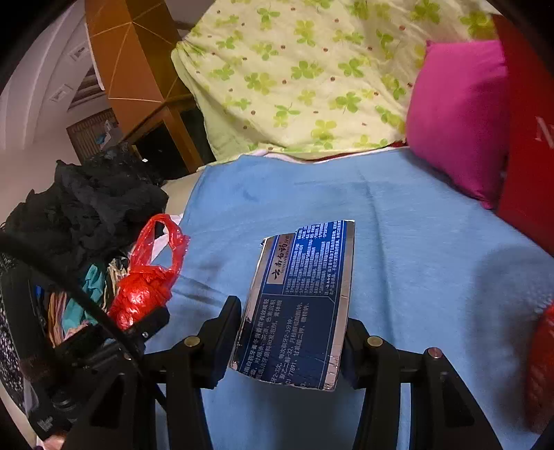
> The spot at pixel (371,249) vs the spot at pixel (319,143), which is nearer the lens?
spot at pixel (371,249)
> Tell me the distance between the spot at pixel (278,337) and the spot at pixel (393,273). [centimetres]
19
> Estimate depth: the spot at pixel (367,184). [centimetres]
40
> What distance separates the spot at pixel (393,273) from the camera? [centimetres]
23
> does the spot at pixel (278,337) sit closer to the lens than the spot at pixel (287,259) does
yes
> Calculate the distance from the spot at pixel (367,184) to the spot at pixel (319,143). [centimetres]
37
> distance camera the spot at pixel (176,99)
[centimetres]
72
